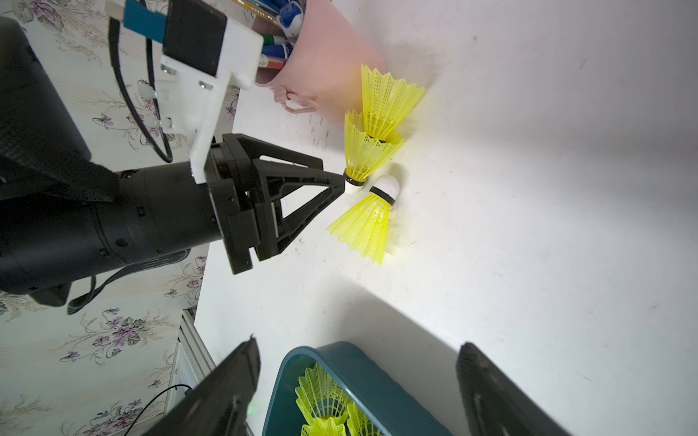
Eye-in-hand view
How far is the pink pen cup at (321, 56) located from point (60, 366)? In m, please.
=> roughly 0.730 m
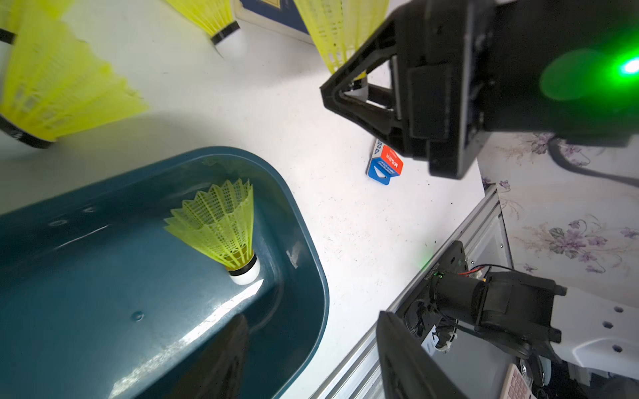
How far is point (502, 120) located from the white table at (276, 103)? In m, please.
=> roughly 0.187 m
